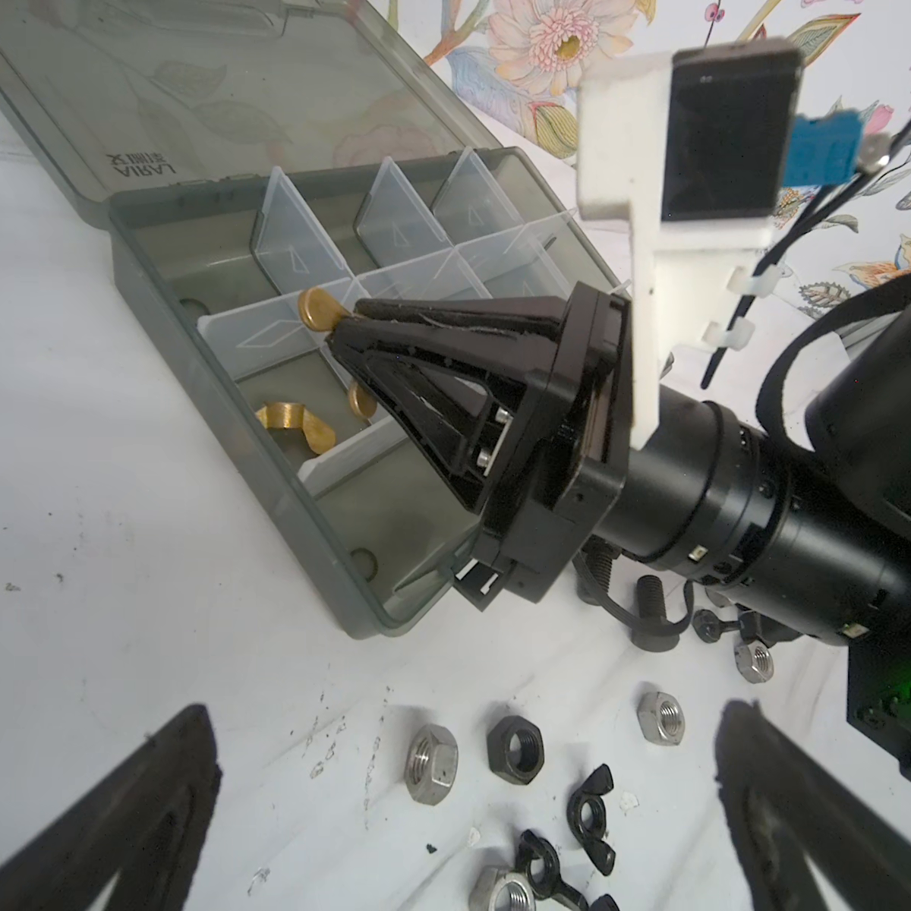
<question>Sideways direction to move the gripper away from the blue plug?</question>
<answer>left</answer>
<question>If the white printed bracket stays put, which way does the blue plug go to reach it, right or left?</question>
<answer>left</answer>
<question>Down or up in the image: which way moves the gripper away from the blue plug?</question>
<answer>down</answer>
